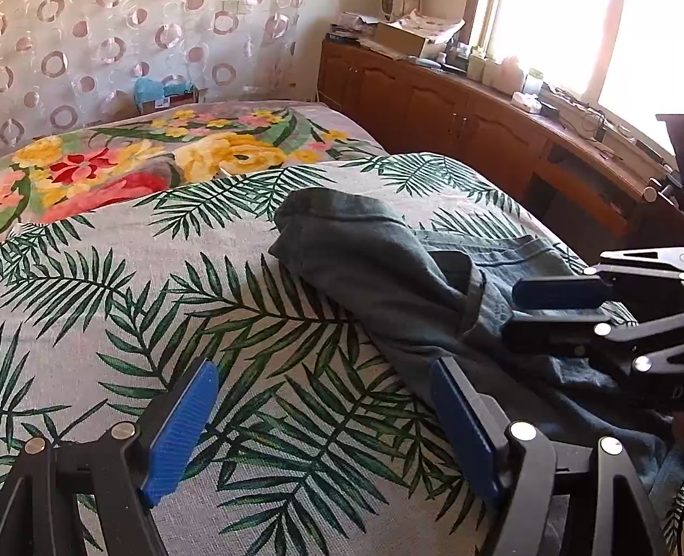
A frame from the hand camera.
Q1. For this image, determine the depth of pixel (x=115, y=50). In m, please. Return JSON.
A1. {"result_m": 1.129}

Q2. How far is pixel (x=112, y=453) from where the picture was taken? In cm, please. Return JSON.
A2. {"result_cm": 5.8}

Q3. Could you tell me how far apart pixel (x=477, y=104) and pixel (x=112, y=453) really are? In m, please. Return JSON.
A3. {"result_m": 1.469}

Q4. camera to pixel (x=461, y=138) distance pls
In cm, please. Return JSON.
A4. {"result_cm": 129.6}

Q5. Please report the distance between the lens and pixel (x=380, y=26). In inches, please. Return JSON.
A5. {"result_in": 56.5}

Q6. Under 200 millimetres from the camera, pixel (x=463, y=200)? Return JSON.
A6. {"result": false}

